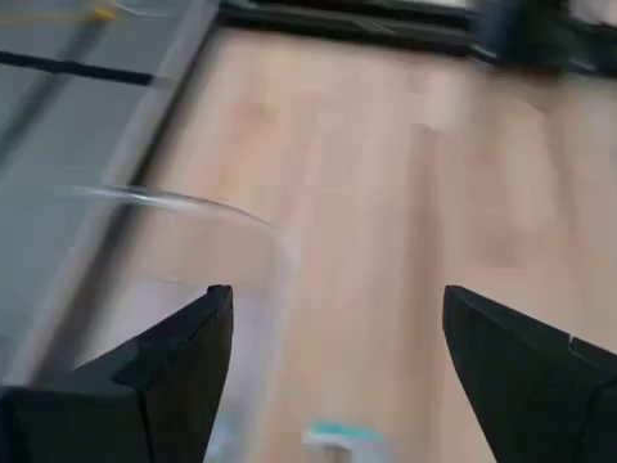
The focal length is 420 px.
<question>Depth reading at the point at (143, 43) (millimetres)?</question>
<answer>Maybe 1805 millimeters.</answer>
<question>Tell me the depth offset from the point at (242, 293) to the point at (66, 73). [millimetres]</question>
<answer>Roughly 1355 millimeters farther from the camera.</answer>
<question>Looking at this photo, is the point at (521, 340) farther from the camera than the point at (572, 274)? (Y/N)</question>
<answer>N</answer>
